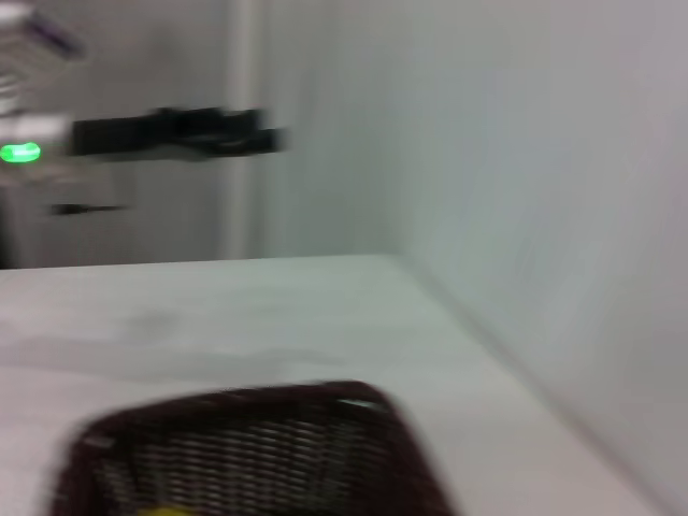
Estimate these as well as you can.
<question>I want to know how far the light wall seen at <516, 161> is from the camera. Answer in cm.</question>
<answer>69.1 centimeters.</answer>
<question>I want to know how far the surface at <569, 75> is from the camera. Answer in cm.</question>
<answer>60.0 centimeters.</answer>
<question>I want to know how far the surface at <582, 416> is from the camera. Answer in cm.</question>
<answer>60.4 centimeters.</answer>
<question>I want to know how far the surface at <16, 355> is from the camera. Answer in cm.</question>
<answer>68.3 centimeters.</answer>
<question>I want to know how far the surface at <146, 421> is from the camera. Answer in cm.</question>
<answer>41.3 centimeters.</answer>
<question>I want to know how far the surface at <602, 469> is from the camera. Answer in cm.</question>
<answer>56.0 centimeters.</answer>
